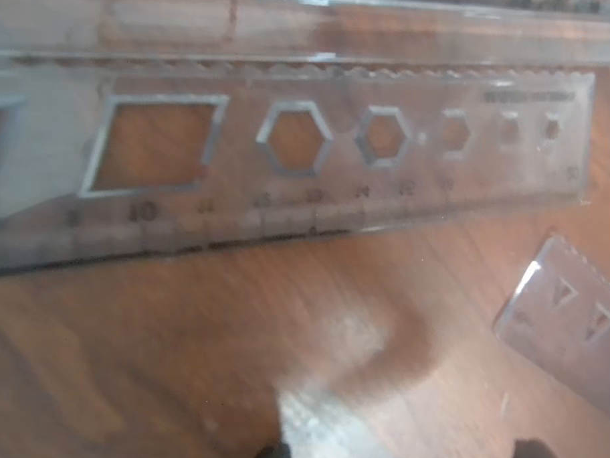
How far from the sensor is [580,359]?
123 mm

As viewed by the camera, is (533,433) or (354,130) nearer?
(354,130)

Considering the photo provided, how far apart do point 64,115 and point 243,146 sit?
2.8cm

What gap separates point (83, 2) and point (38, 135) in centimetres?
2.2

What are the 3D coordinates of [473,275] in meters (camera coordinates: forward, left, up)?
(0.108, -0.043, -0.011)

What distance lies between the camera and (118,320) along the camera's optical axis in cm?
9.5

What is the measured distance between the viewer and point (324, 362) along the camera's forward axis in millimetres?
105

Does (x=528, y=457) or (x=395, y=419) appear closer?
(x=528, y=457)

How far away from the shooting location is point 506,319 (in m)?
0.113

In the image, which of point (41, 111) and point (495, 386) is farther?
point (495, 386)

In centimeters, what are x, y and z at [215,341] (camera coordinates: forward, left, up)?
(9.9, 1.6, -2.1)

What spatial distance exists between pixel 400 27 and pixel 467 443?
0.338 feet

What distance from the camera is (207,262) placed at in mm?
95

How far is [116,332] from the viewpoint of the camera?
0.095 meters

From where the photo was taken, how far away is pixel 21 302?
9.1 centimetres

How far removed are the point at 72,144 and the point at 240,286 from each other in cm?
3.7

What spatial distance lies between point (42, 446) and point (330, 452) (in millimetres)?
56

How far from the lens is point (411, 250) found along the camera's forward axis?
10.2 cm

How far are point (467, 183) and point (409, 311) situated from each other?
32mm

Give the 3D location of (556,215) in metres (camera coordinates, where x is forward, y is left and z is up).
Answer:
(0.109, -0.067, 0.003)

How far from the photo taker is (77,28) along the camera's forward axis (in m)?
0.081
